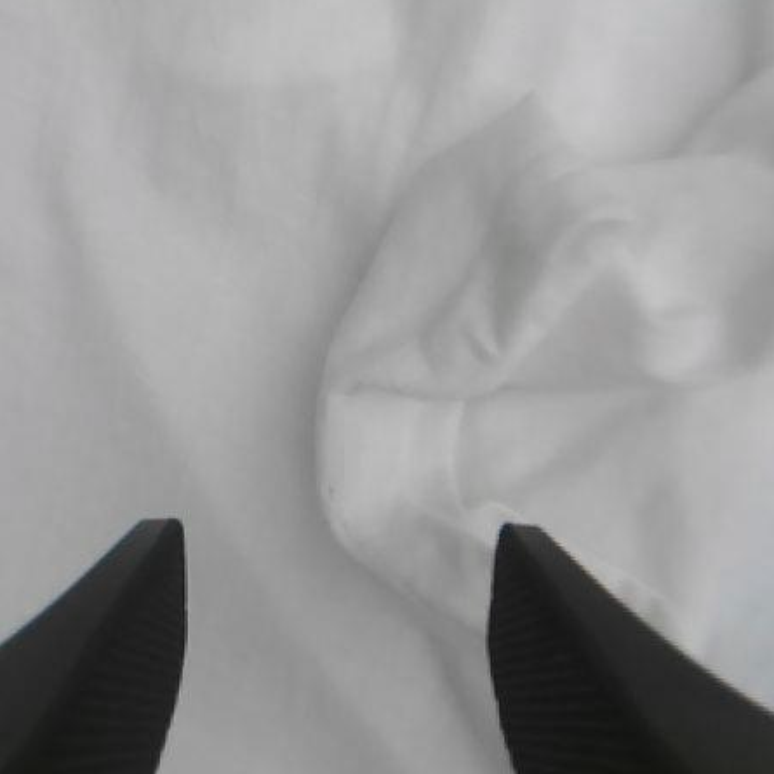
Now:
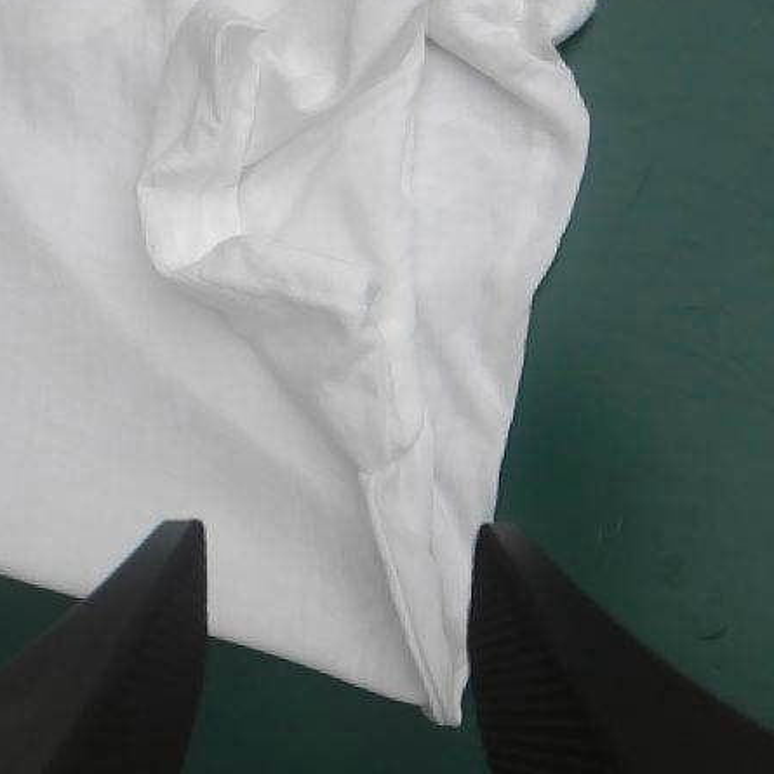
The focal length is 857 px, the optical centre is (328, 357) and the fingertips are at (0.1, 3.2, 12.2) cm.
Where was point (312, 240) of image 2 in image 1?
[572, 530]
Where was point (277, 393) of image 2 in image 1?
[448, 707]
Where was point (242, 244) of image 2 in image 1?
[457, 517]
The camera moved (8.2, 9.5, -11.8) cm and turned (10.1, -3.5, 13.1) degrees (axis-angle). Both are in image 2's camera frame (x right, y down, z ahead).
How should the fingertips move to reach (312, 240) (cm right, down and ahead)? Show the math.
Match in image 1: (572, 530)
Lens distortion: small
With the camera's turn undone = (572, 530) rotated by (-10.1, 3.5, -13.1) degrees = (696, 627)
Shift in y = 627 - 240 = 387 px
Pixels from centre = 627 - 357 = 270 px
Depth = (focal length · move down - pixels from centre · move ahead) / shift = (857 · 9.5 - 270 · (-11.8)) / 387 = (8141.5 - (-3186)) / 387 = 11327.5 / 387 = 29.3 cm
Right of the camera = (x - centre x) · depth / focal length = (312 - 328) · 29.3 / 857 = -0.5 cm
Down from the camera = (y - centre y) · depth / focal length = (240 - 357) · 29.3 / 857 = -4.0 cm
From the fingertips = (right, down, depth) - fingertips = (-0.5, -4.0, 29.3) - (0.1, 3.2, 12.2) = (-0.6, -7.2, 17.1) cm
Would closing now pinch that exact spot? no
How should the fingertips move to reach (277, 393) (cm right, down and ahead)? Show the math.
Match in image 1: (448, 707)
Lens distortion: small
With the camera's turn undone = (448, 707) rotated by (-10.1, 3.5, -13.1) degrees = (618, 856)
Shift in y = 856 - 393 = 463 px
Pixels from centre = 856 - 357 = 499 px
Depth = (focal length · move down - pixels from centre · move ahead) / shift = (857 · 9.5 - 499 · (-11.8)) / 463 = (8141.5 - (-5888.2)) / 463 = 14029.7 / 463 = 30.3 cm
Right of the camera = (x - centre x) · depth / focal length = (277 - 328) · 30.3 / 857 = -1.8 cm
Down from the camera = (y - centre y) · depth / focal length = (393 - 357) · 30.3 / 857 = 1.3 cm
From the fingertips = (right, down, depth) - fingertips = (-1.8, 1.3, 30.3) - (0.1, 3.2, 12.2) = (-1.9, -1.9, 18.1) cm
Would closing now pinch that exact spot? no
